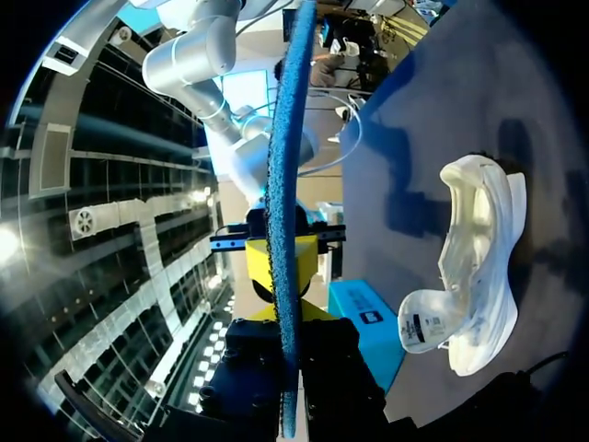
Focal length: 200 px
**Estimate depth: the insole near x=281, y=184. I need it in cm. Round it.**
5 cm

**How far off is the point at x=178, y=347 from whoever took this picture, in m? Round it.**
4.59 m

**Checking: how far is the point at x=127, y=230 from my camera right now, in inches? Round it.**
153 in

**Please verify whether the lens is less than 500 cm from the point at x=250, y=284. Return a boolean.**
True

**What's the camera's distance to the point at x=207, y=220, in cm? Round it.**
775 cm

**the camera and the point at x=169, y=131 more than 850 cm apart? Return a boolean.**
False

